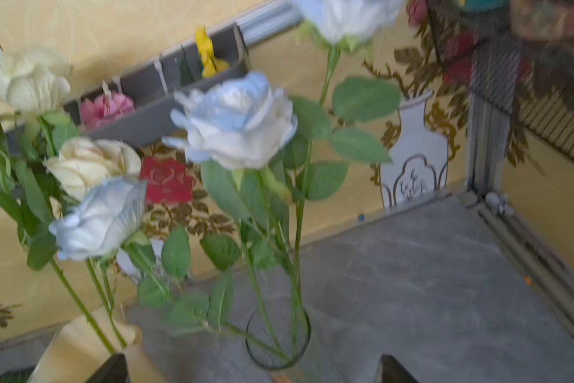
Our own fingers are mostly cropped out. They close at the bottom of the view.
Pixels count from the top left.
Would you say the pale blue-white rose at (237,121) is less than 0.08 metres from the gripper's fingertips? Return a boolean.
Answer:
False
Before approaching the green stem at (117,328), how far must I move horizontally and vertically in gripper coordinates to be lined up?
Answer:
Left 0.160 metres, down 0.230 metres
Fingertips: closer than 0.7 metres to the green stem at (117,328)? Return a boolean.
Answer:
True
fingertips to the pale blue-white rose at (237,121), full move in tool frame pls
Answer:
Left 0.007 metres, up 0.033 metres, forward 0.132 metres
